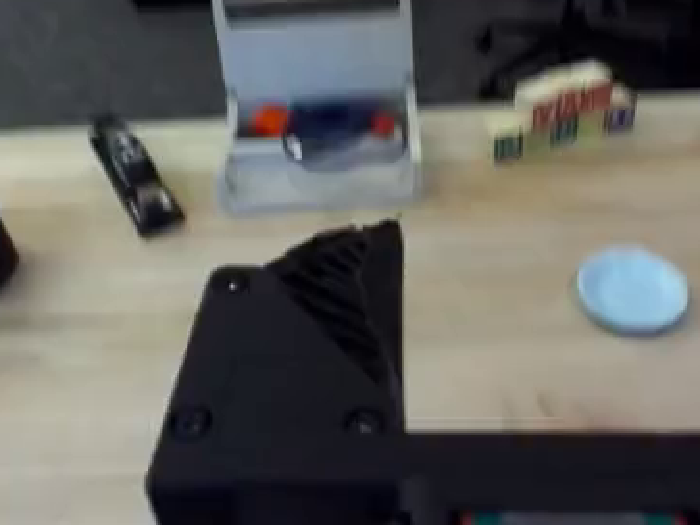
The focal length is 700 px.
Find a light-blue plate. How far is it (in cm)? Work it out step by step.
Position in the image: (629, 291)
Endpoints: (575, 290), (689, 290)
Size in pixels = 689 - 575 = 114 px
Real size ~ 8.2 cm
Depth = focal length * real size / size in pixels = 700 * 8.2 / 114 = 50.4 cm
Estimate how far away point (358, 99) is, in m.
0.686
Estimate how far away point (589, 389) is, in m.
0.466
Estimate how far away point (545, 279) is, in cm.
54.6
